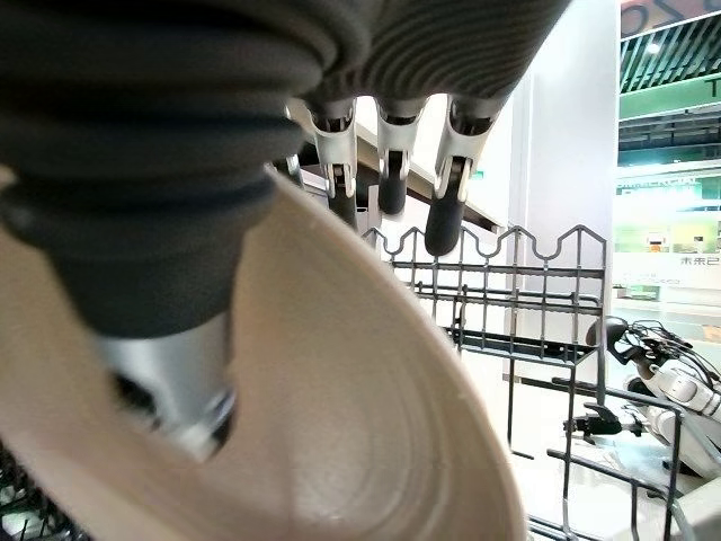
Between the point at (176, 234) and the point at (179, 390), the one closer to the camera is the point at (176, 234).
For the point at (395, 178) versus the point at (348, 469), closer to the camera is the point at (348, 469).
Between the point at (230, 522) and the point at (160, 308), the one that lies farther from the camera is the point at (230, 522).
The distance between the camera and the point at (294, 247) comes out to 10.5 cm.
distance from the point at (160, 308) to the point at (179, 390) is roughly 2.4 cm
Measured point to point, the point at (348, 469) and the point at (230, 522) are 6.8 cm apart.
